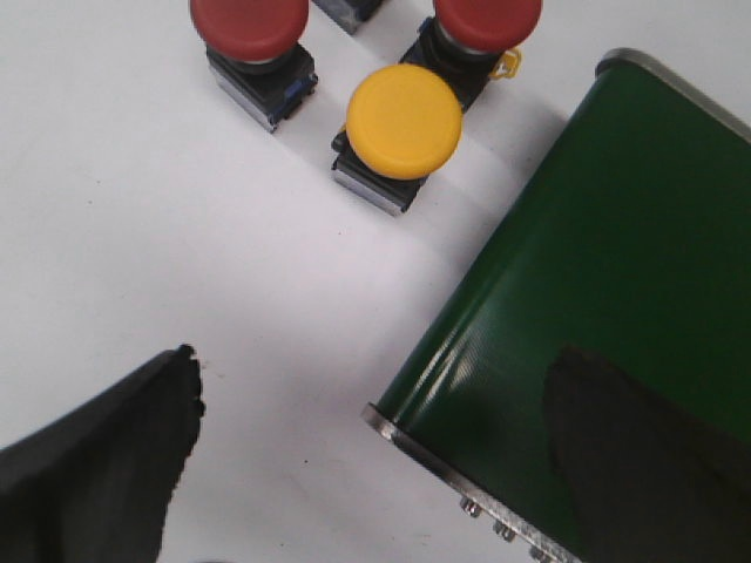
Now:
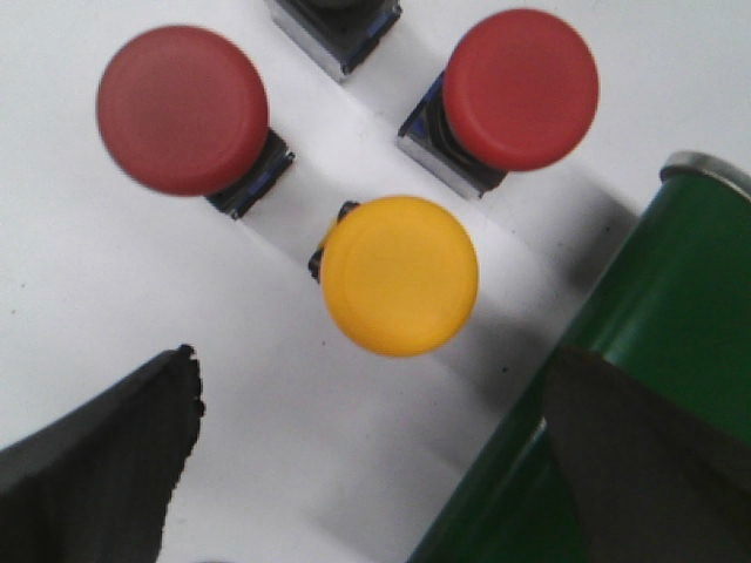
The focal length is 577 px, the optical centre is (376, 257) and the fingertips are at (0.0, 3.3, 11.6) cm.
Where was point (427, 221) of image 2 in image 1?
[423, 79]
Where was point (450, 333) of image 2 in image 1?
[439, 159]
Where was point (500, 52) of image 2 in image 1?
out of view
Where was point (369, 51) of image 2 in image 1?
[375, 6]
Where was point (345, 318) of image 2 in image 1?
[363, 145]
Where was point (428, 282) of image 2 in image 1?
[424, 122]
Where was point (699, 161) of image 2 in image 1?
[623, 53]
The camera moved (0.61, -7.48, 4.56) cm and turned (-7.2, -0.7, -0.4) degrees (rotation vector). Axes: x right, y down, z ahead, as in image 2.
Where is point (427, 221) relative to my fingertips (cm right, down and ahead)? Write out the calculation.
In image 1: (423, 79)
Lens distortion: small
Without the rotation = (423, 79) rotated by (7.2, 0.7, 0.4) degrees = (434, -4)
Disparity in y = -4 - 221 = -225 px
Pixels from centre = -4 - 257 = -261 px
Depth = (focal length · move down - pixels from centre · move ahead) / disparity = (577 · (-7.48) - (-261) · 4.56) / (-225) = (-4315.96 - (-1190.16)) / (-225) = -3125.8 / (-225) = 13.9 cm
Right of the camera = (x - centre x) · depth / focal length = (427 - 376) · 13.9 / 577 = 1.2 cm
Down from the camera = (y - centre y) · depth / focal length = (221 - 257) · 13.9 / 577 = -0.9 cm
From the fingertips = (right, down, depth) - fingertips = (1.2, -0.9, 13.9) - (0.0, 3.3, 11.6) = (1.2, -4.2, 2.3) cm
Between the fingers? no
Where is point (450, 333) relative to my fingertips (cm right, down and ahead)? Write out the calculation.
In image 1: (439, 159)
Lens distortion: small
Without the rotation = (439, 159) rotated by (7.2, 0.7, 0.4) degrees = (449, 83)
Disparity in y = 83 - 333 = -250 px
Pixels from centre = 83 - 257 = -174 px
Depth = (focal length · move down - pixels from centre · move ahead) / disparity = (577 · (-7.48) - (-174) · 4.56) / (-250) = (-4315.96 - (-793.44)) / (-250) = -3522.52 / (-250) = 14.1 cm
Right of the camera = (x - centre x) · depth / focal length = (450 - 376) · 14.1 / 577 = 1.8 cm
Down from the camera = (y - centre y) · depth / focal length = (333 - 257) · 14.1 / 577 = 1.9 cm
From the fingertips = (right, down, depth) - fingertips = (1.8, 1.9, 14.1) - (0.0, 3.3, 11.6) = (1.8, -1.4, 2.5) cm
Between the fingers? no
